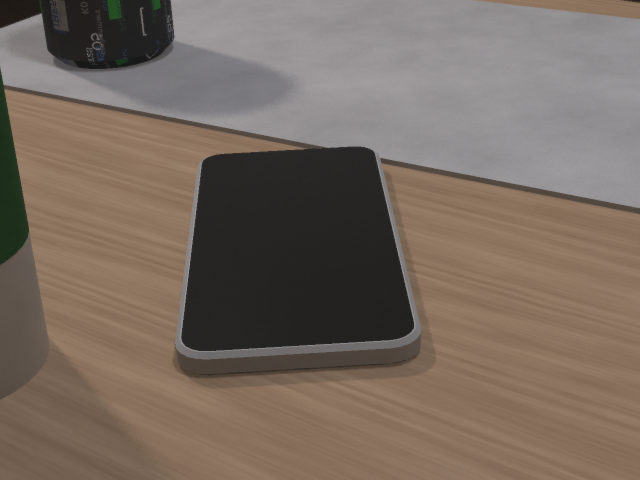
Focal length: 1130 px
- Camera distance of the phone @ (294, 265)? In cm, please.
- The depth is 37.0cm.
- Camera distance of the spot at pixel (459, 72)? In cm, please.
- The depth is 55.2cm.
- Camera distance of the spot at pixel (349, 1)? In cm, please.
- The depth is 67.4cm.
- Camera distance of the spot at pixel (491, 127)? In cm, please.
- The depth is 48.6cm.
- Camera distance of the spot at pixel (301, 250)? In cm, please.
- The depth is 37.9cm.
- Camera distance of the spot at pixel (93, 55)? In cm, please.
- The depth is 57.0cm.
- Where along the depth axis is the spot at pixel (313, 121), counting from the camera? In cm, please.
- I'd estimate 50.1cm.
